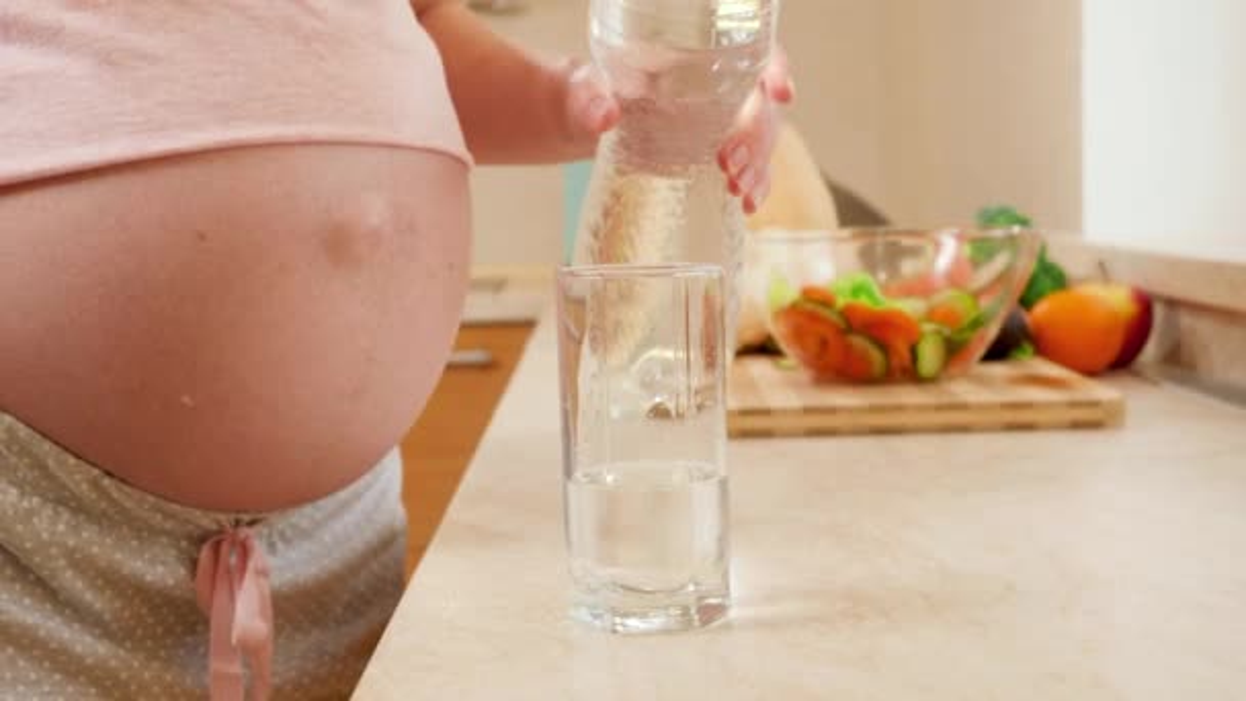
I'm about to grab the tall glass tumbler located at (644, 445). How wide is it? I'd put it at 0.07 meters.
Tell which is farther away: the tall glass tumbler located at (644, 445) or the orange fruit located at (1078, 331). It would be the orange fruit.
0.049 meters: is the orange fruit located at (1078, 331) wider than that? yes
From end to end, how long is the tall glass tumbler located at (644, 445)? About 0.17 meters, I think.
